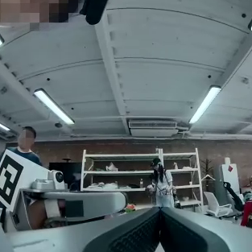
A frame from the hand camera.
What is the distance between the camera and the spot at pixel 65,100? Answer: Approximately 291.8 cm.
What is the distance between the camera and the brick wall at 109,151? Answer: Approximately 383.7 cm.
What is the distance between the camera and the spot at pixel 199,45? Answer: Approximately 142.0 cm.
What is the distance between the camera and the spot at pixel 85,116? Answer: Approximately 352.7 cm.
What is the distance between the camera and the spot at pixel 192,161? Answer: Approximately 314.0 cm.
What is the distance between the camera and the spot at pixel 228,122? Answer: Approximately 302.6 cm.
